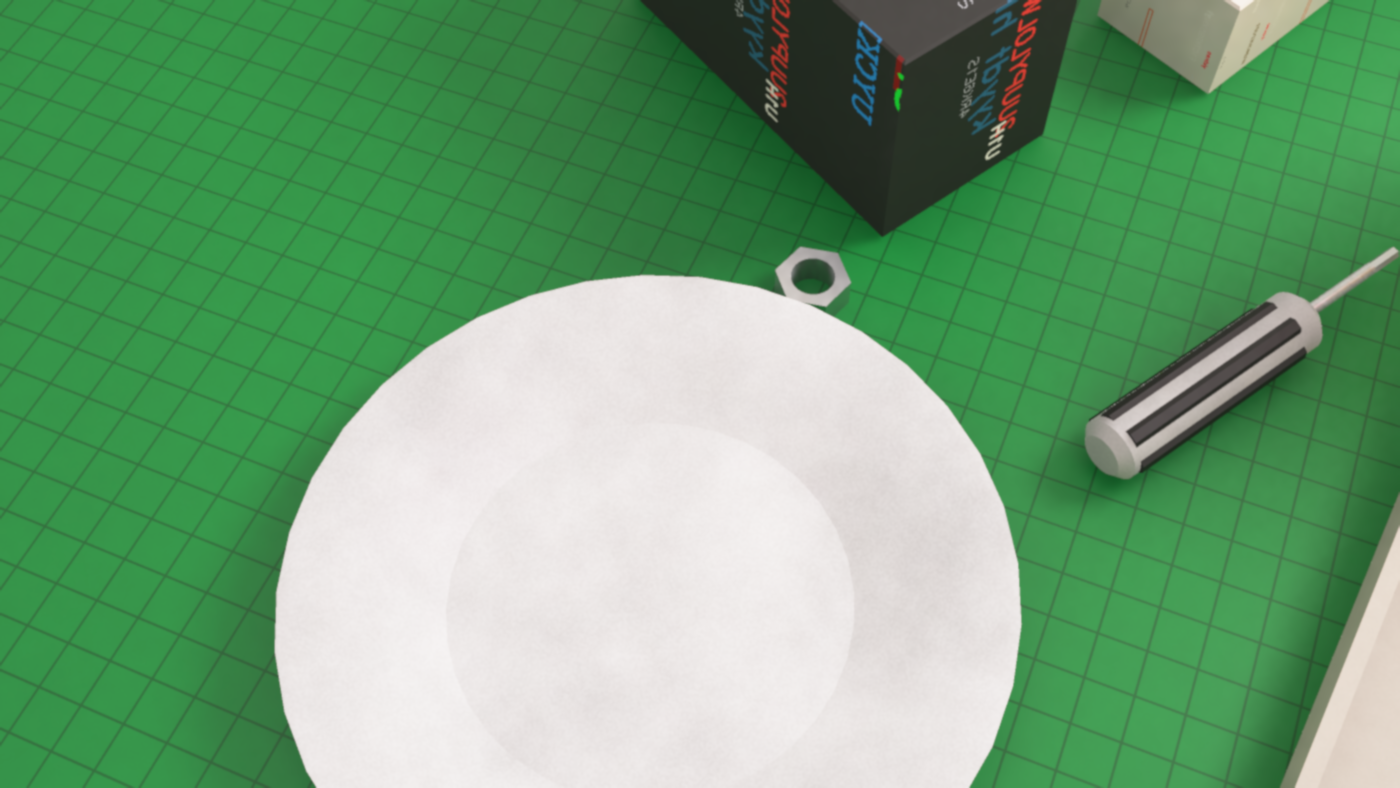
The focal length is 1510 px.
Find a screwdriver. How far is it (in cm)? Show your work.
Pixel: (1212, 378)
Edges: (1225, 327), (1265, 385)
Size in pixels = √((1265 − 1225)² + (385 − 327)²) = 70 px
Real size ≈ 1.9 cm
Distance from the camera = focal length × real size ÷ size in pixels = 1510 × 1.9 ÷ 70 = 41.0 cm
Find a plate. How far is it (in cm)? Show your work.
Pixel: (649, 559)
Edges: (290, 531), (1009, 531)
Size in pixels = 1009 − 290 = 719 px
Real size ≈ 18.4 cm
Distance from the camera = focal length × real size ÷ size in pixels = 1510 × 18.4 ÷ 719 = 38.6 cm
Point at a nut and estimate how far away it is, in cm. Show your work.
Pixel: (818, 270)
Edges: (782, 263), (849, 290)
Size in pixels = √((849 − 782)² + (290 − 263)²) = 72 px
Real size ≈ 2.1 cm
Distance from the camera = focal length × real size ÷ size in pixels = 1510 × 2.1 ÷ 72 = 44.0 cm
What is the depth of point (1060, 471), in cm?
41.4
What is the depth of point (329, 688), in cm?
37.0
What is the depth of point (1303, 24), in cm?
49.7
